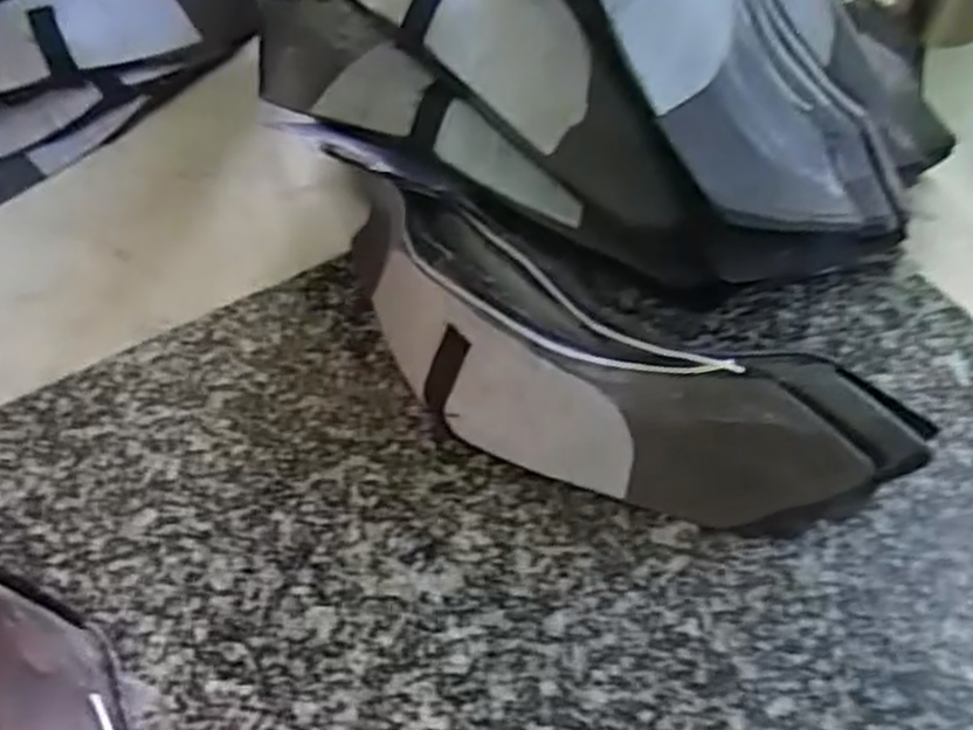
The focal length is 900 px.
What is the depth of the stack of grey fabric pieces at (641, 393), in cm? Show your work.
Opposite edges: (355, 236), (919, 467)
Real size: about 24.7 cm
Size in the image = sqrt((919 - 355)^2 + (467 - 236)^2) = 609 px
Depth = focal length * real size / size in the image = 900 * 24.7 / 609 = 36.5 cm
